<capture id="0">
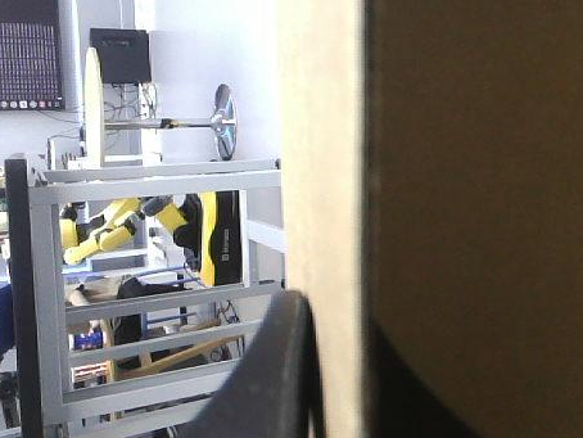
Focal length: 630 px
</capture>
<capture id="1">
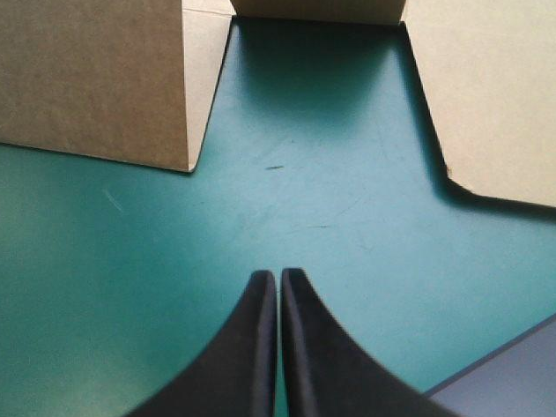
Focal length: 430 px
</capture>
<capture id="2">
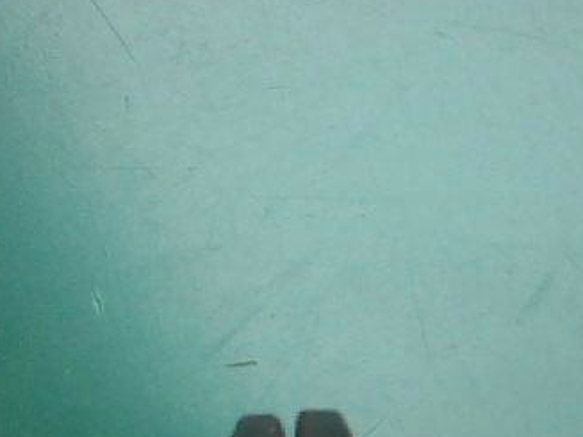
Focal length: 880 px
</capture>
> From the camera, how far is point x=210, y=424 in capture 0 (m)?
~0.077 metres
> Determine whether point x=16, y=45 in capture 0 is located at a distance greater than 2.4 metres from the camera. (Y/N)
Y
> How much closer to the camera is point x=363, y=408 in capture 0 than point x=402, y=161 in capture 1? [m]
0.160 metres
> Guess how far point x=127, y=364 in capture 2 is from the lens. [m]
~0.286 metres
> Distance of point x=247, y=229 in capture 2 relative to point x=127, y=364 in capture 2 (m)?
~0.060 metres
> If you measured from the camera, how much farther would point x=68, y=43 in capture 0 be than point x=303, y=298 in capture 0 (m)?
~4.191 metres
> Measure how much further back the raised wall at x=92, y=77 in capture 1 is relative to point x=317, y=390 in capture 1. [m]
~0.160 metres
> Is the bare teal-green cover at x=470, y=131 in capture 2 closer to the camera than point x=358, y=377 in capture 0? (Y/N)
N
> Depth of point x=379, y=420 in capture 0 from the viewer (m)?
~0.076 metres
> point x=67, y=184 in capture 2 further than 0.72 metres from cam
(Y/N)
N
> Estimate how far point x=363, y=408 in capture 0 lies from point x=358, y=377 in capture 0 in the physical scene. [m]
~0.007 metres
